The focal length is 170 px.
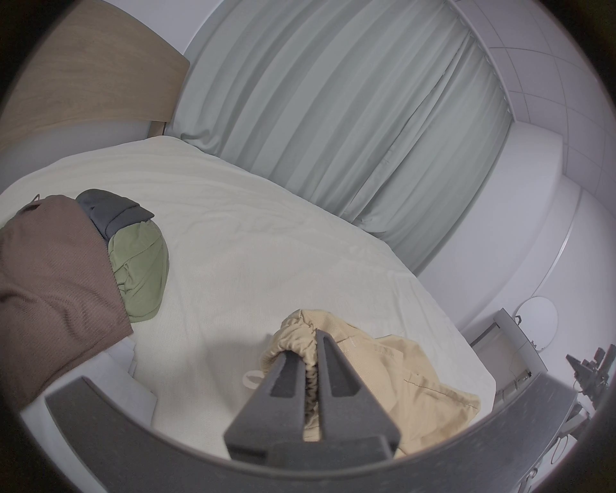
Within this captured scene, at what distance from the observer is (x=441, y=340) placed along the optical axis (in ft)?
1.574

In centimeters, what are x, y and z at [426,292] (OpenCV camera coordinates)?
(79.6, 30.7, 94.4)

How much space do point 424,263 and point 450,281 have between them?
0.380m

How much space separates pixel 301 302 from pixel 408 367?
0.218m

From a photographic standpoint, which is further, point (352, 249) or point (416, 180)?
point (416, 180)

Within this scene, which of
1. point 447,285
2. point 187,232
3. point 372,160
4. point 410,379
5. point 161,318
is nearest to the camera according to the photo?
point 161,318

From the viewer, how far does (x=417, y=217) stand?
141.8cm

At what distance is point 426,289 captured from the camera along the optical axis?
1697 mm

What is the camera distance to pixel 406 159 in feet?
3.660

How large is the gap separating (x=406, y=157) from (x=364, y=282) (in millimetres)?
1175

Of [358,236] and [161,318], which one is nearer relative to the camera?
[161,318]

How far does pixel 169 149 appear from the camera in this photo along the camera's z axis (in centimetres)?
55.4

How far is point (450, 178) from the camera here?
4.018 feet

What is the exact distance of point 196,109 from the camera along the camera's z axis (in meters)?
0.658

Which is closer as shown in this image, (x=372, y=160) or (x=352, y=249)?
(x=352, y=249)

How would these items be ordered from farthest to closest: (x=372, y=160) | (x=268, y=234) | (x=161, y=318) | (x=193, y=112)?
(x=372, y=160) → (x=193, y=112) → (x=268, y=234) → (x=161, y=318)

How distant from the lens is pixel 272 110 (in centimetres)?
80.9

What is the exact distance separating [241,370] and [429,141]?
5.569ft

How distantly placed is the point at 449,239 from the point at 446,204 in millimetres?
475

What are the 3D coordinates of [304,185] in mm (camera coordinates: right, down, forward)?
(-21, -434, 1138)

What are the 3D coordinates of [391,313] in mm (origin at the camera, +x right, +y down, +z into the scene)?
(259, 205, 459)

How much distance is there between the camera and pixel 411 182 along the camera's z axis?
120.1cm

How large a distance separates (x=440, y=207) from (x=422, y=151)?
2.138ft
